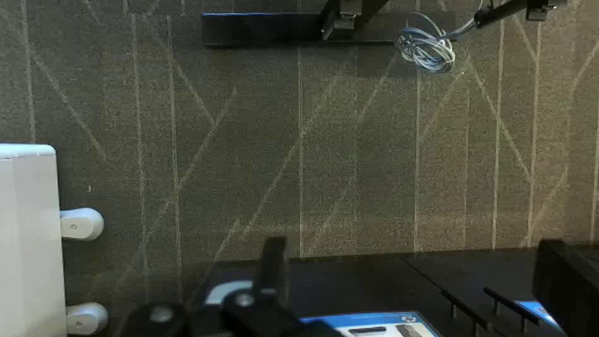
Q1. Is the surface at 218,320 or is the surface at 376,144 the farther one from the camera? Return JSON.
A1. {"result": "surface at 376,144"}

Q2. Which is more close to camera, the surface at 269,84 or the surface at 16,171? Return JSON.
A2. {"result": "surface at 16,171"}

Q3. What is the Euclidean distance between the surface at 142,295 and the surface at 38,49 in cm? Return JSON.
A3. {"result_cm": 62.3}

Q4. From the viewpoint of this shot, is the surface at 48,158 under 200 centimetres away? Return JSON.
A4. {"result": true}

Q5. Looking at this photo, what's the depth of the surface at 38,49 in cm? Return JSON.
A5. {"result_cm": 110.6}

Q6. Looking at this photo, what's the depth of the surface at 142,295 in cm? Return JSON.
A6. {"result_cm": 116.0}

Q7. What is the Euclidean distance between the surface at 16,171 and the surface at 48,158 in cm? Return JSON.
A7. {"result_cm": 16.0}

